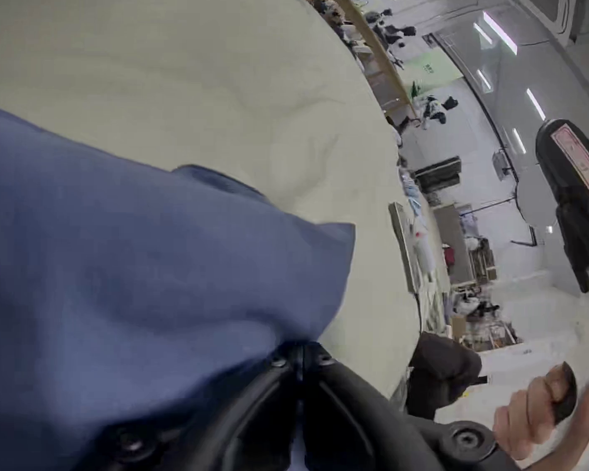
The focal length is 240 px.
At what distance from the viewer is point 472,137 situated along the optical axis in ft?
11.904

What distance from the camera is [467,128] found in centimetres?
365.7

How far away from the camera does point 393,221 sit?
15.14 inches

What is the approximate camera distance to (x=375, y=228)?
31.4 cm

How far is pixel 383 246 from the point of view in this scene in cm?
32.1

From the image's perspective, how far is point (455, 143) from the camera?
380.5cm

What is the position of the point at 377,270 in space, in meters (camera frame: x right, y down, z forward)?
(0.105, 0.044, 0.284)

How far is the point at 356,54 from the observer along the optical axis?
3.273 metres

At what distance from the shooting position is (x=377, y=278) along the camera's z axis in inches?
11.04

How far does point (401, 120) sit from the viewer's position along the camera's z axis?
3.542 metres
